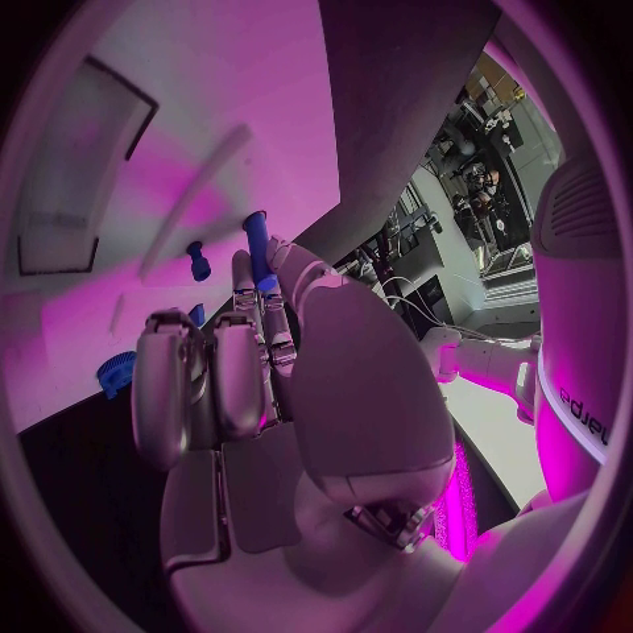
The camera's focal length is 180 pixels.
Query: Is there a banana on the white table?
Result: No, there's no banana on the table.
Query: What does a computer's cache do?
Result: It keeps frequently used data close at hand so it can be accessed faster.
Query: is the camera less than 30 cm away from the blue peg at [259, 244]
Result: yes
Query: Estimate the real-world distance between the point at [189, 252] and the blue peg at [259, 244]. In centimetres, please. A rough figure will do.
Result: roughly 5 cm
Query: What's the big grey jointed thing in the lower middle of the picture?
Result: It's a robot hand.
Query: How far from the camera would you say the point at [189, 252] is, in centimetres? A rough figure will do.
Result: roughly 11 cm
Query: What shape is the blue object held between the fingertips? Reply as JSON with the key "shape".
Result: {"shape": "cylinder"}
